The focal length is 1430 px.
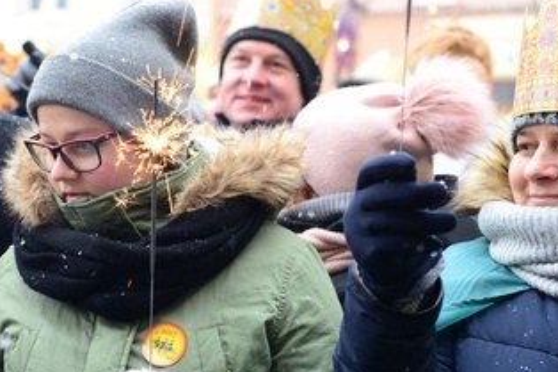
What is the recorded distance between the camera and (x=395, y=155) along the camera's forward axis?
2.51 meters

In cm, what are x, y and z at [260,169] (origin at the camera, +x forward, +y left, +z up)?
(330, 4, 4)

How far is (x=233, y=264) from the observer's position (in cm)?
324

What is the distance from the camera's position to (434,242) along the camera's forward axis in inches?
102

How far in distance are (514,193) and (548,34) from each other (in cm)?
36

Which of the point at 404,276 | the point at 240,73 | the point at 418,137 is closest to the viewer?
the point at 404,276

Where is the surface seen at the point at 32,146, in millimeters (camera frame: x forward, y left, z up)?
(3440, 594, 94)

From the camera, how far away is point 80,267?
3.17 m

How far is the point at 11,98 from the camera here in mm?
6245

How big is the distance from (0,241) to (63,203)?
31.8 inches

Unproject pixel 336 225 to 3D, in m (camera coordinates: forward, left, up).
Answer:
(3.88, -0.15, -0.11)

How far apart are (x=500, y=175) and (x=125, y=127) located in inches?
33.8

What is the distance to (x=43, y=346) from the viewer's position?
3189 mm

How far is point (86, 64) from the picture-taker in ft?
10.8

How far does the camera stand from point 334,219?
154 inches

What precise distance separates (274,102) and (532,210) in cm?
211

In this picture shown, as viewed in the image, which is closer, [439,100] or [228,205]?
[228,205]

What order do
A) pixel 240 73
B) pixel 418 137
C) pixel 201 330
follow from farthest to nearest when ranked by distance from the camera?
pixel 240 73
pixel 418 137
pixel 201 330

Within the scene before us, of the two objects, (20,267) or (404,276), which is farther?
(20,267)

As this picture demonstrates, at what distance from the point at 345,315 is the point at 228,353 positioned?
468 millimetres

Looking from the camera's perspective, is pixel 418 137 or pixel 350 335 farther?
pixel 418 137

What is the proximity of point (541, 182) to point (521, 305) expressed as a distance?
28 cm

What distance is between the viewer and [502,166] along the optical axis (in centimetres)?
326
